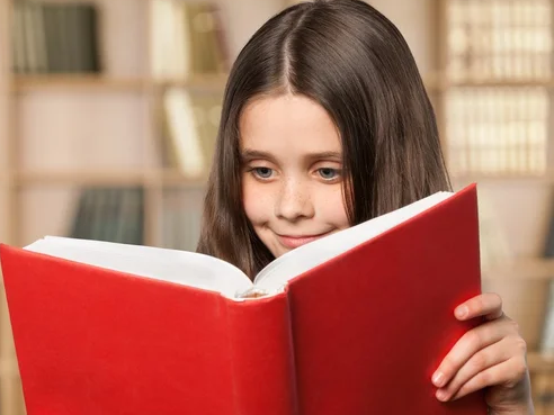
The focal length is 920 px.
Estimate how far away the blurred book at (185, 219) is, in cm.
375.8
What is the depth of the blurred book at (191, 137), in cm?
371.3
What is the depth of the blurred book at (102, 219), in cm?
375.4
